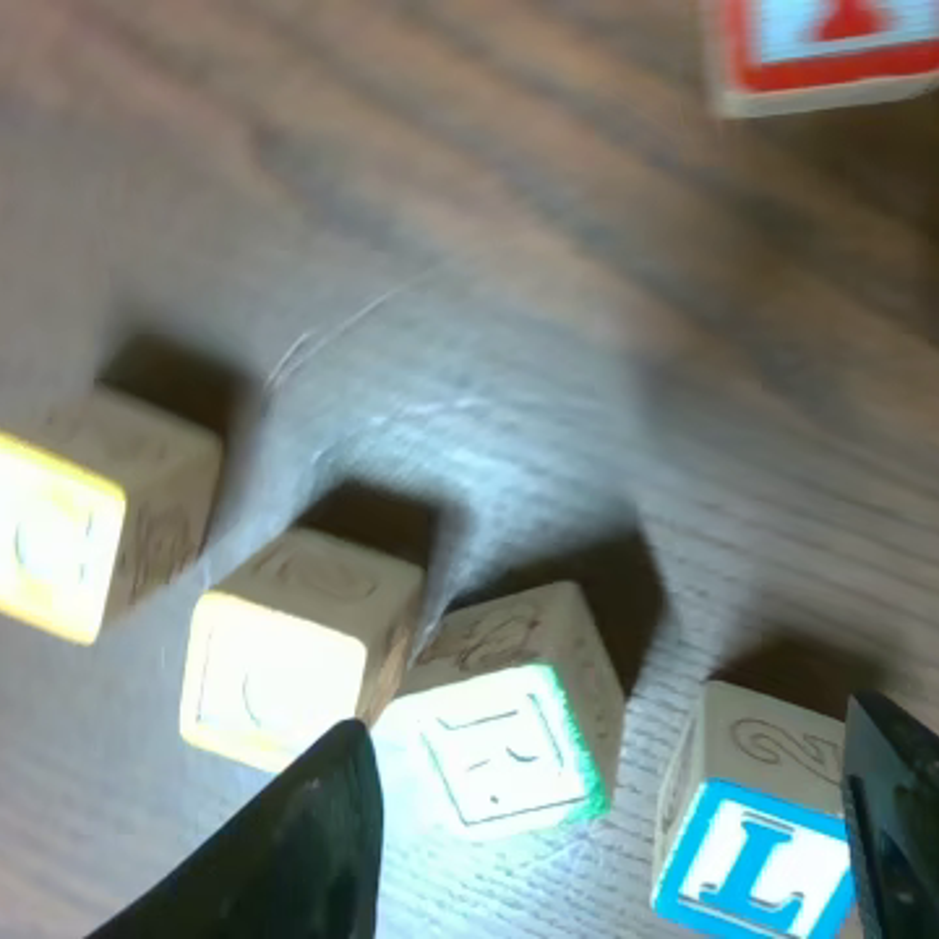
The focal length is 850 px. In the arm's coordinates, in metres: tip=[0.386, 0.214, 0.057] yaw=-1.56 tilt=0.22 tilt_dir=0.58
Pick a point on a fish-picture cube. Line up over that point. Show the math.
Fish-picture cube: at (509, 702)
Going straight down, the gripper lands at: (629, 569)
Error right in the picture ≈ -0.016 m
Error up in the picture ≈ -0.013 m
Picture right, in the arm's axes = (cos(yaw), sin(yaw)) = (cos(-1.56), sin(-1.56)) = (0.011, -1.000)
Picture up, in the arm's axes = (-sin(yaw), cos(yaw)) = (1.000, 0.011)
Move = error right × picture right + error up × picture up = -0.016 × (0.011, -1.000) + (-0.013) × (1.000, 0.011) = (-0.013, 0.016) m
Goal = tip + move = (0.386, 0.214) + (-0.013, 0.016) = (0.373, 0.230) m
Length of the move = √((-0.013)² + 0.016²) = 0.021 m
Lined up before moving (within 0.02 m)? 0.021 ≥ 0.02, so no
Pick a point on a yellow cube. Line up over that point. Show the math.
Yellow cube: at (82, 486)
Going straight down, the gripper lands at: (629, 569)
Error right in the picture ≈ -0.085 m
Error up in the picture ≈ 0.021 m
Picture right, in the arm's axes = (cos(yaw), sin(yaw)) = (cos(-1.56), sin(-1.56)) = (0.011, -1.000)
Picture up, in the arm's axes = (-sin(yaw), cos(yaw)) = (1.000, 0.011)
Move = error right × picture right + error up × picture up = -0.085 × (0.011, -1.000) + 0.021 × (1.000, 0.011) = (0.020, 0.085) m
Goal = tip + move = (0.386, 0.214) + (0.020, 0.085) = (0.406, 0.299) m
Length of the move = √(0.020² + 0.085²) = 0.087 m
Lined up before moving (within 0.02 m)? 0.087 ≥ 0.02, so no
